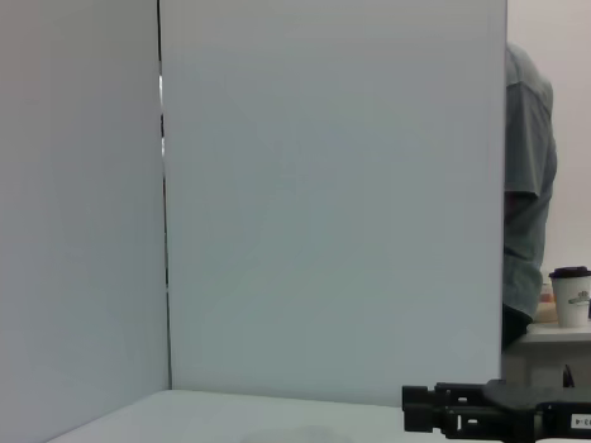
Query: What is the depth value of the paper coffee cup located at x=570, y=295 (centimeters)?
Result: 155.7
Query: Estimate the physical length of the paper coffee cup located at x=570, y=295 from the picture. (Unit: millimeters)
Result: 120
